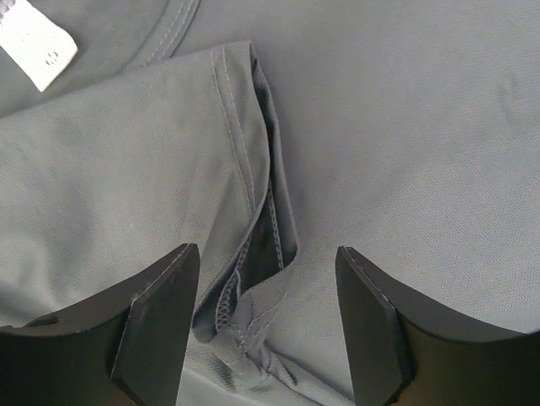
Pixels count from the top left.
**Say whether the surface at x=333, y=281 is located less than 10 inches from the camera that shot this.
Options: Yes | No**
Yes

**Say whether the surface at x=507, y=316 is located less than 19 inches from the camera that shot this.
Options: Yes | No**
Yes

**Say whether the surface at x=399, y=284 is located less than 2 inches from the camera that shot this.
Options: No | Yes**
No

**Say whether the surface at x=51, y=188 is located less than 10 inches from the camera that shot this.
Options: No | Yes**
Yes

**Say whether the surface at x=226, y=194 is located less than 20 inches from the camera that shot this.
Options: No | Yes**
Yes

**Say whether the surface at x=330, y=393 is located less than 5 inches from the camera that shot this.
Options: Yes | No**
No

